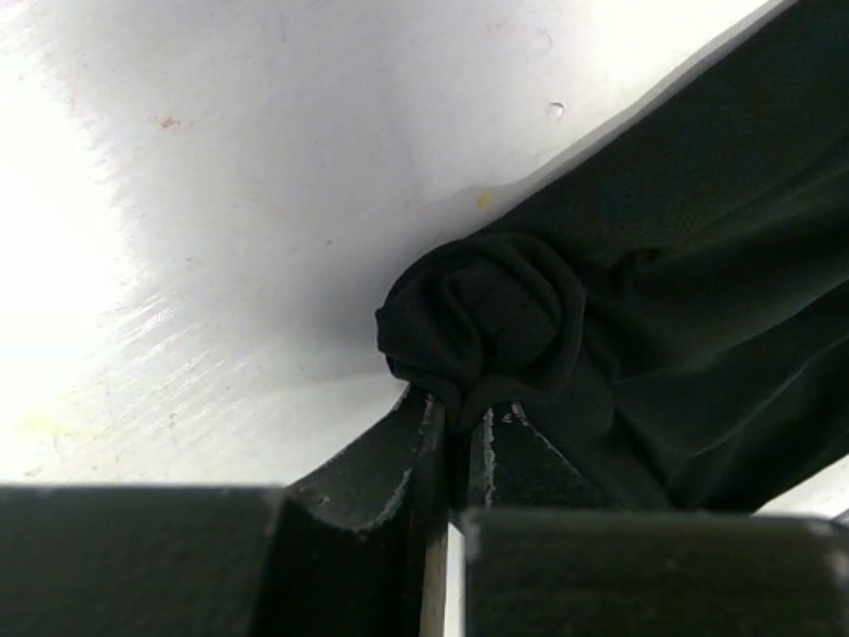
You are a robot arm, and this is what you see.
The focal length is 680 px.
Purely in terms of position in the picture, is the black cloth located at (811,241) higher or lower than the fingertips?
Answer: higher
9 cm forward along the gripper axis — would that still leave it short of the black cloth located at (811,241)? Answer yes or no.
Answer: no
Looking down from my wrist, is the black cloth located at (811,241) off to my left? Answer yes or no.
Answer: no
